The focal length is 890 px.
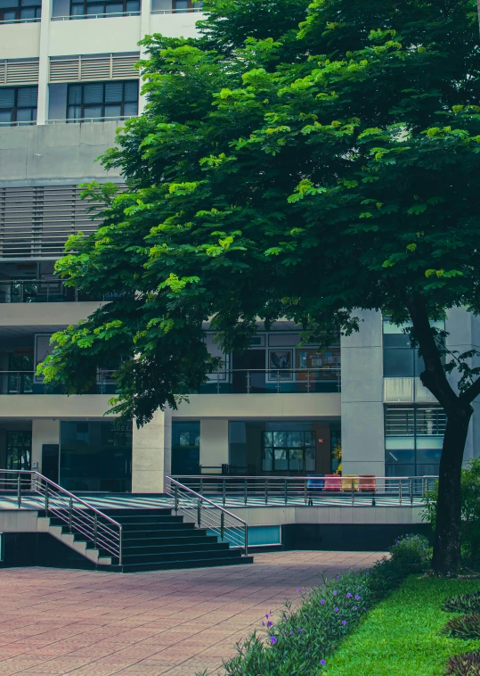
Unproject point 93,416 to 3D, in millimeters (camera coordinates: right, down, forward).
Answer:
(-5334, 2829, 32406)

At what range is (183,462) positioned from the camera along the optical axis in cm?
3694

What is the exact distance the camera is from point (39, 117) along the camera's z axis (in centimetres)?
3366

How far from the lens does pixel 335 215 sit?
565 inches

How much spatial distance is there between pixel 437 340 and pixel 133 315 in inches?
285

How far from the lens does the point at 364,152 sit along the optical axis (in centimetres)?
1524

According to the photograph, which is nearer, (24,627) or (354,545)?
(24,627)

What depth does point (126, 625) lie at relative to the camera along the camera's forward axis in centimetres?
1180

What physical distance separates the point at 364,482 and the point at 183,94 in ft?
59.0

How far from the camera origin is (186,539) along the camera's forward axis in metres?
21.2

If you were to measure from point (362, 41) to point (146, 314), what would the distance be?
620cm

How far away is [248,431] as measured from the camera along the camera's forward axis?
3931cm

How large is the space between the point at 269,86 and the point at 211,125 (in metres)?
1.22

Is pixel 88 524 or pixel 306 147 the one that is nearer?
pixel 306 147

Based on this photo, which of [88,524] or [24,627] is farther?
[88,524]

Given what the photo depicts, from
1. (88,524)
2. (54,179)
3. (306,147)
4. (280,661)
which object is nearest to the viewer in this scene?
(280,661)

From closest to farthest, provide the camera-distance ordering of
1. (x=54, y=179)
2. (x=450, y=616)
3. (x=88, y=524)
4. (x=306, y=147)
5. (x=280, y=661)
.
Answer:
(x=280, y=661) < (x=450, y=616) < (x=306, y=147) < (x=88, y=524) < (x=54, y=179)

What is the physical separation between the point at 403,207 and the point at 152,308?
475cm

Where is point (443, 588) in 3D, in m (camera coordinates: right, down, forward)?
(3.16, 3.87, 13.82)

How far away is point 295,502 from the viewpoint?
2705cm

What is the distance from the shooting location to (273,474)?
3888 centimetres

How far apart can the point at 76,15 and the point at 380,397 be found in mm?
18539

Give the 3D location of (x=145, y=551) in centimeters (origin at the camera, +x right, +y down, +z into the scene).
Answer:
(-209, 472, 1977)
